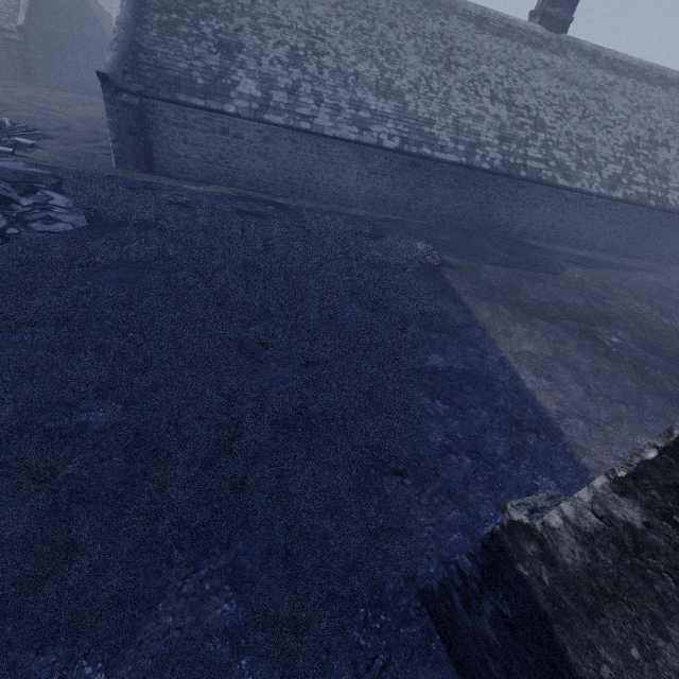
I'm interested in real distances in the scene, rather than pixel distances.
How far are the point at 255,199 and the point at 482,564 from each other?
14865 millimetres

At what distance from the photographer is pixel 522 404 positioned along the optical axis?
7.50 m

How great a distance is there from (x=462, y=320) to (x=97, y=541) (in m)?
9.23

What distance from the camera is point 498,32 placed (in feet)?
57.8

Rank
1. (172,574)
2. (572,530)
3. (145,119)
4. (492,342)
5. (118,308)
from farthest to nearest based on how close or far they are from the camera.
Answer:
(145,119) > (492,342) > (118,308) > (172,574) > (572,530)

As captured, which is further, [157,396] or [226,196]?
[226,196]

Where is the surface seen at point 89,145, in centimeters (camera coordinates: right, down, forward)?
(-1168, -905, 1588)

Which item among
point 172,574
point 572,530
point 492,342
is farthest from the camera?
point 492,342

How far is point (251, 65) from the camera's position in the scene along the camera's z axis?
552 inches

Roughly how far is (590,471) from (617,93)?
23.1 m

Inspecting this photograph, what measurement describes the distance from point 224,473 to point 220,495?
0.32 metres

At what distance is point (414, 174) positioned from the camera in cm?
1591

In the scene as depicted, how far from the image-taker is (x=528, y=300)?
12.1 m

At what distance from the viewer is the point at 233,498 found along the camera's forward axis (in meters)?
4.49

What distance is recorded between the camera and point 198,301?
762 cm

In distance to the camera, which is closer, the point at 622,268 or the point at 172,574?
the point at 172,574

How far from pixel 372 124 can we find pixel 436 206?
4833mm

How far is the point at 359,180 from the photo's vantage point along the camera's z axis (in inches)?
623

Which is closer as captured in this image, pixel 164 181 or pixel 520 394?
pixel 520 394

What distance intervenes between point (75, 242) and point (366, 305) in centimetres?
755

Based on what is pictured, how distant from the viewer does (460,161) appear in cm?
1564

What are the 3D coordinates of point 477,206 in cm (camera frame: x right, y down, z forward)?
(700, -673, 1717)

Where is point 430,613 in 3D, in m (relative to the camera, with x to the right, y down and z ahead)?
(1.08, 3.27, 4.05)
